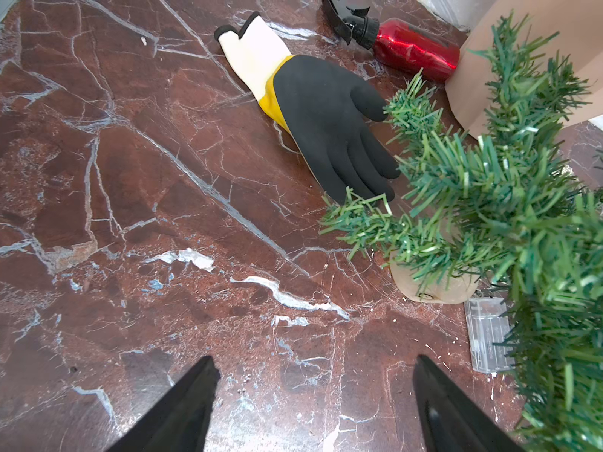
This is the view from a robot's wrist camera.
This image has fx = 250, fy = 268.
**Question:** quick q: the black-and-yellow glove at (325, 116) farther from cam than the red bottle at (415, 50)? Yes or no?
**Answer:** no

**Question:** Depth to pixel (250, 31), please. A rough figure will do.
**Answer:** about 29 cm

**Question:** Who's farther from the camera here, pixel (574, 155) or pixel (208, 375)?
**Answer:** pixel (574, 155)

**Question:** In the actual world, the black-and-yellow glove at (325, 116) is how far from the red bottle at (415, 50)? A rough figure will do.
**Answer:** about 17 cm

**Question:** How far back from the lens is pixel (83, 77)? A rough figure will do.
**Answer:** about 24 cm

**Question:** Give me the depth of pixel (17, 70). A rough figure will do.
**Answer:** about 23 cm

